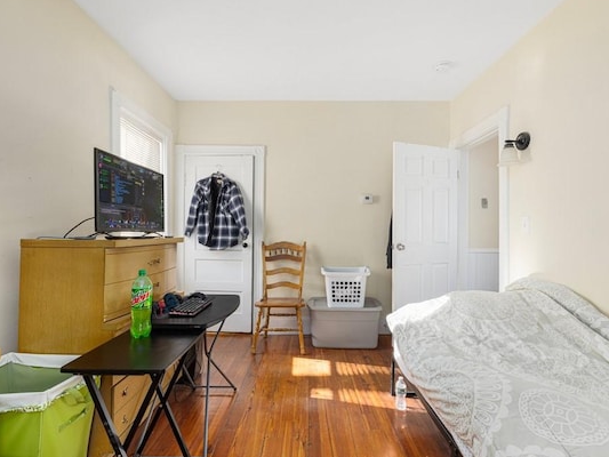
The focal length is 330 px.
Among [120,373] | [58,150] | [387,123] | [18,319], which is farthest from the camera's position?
[387,123]

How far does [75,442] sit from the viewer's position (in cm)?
135

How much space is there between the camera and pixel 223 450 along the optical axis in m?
1.65

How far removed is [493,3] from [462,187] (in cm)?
166

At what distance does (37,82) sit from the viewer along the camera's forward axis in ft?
5.83

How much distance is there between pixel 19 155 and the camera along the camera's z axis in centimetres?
168

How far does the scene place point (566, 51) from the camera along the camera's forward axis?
1.85m

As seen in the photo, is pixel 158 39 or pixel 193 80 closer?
pixel 158 39

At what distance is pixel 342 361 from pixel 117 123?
2561 mm

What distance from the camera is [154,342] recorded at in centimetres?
147

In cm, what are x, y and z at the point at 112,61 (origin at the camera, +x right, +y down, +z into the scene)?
(-138, -121, 243)

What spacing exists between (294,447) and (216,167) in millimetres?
2714

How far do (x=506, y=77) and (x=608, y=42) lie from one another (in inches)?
35.0

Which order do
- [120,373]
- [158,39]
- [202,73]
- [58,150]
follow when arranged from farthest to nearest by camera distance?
[202,73] → [158,39] → [58,150] → [120,373]

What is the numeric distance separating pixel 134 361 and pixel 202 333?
1.31 ft

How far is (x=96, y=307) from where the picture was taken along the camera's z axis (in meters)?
1.55

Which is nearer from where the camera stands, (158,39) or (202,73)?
(158,39)

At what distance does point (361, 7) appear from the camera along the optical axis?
6.56ft

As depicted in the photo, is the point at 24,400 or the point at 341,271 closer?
the point at 24,400

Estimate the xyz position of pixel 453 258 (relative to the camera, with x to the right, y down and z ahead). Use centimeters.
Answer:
(148, 30, 317)

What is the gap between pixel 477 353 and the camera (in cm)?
135

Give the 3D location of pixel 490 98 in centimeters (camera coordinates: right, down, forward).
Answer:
(154, -107, 264)

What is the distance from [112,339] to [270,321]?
6.83ft
